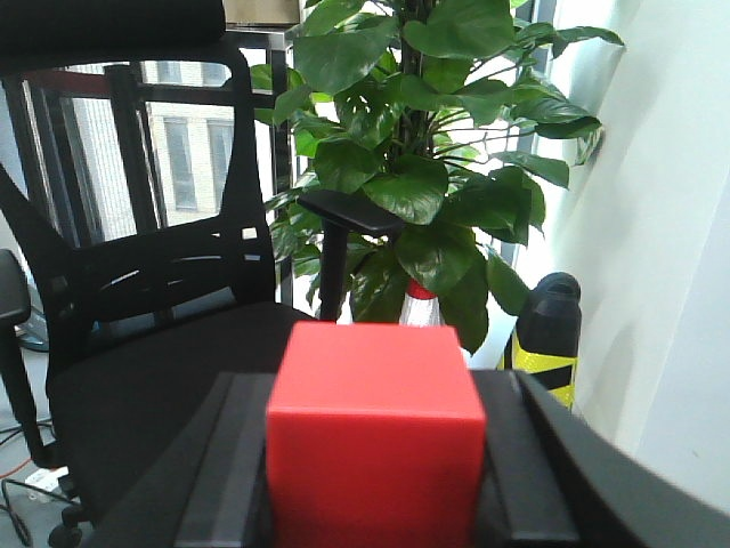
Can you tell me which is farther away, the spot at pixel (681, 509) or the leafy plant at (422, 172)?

The leafy plant at (422, 172).

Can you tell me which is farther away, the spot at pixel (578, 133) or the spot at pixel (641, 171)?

The spot at pixel (578, 133).

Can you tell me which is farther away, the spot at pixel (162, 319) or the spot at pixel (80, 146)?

The spot at pixel (162, 319).

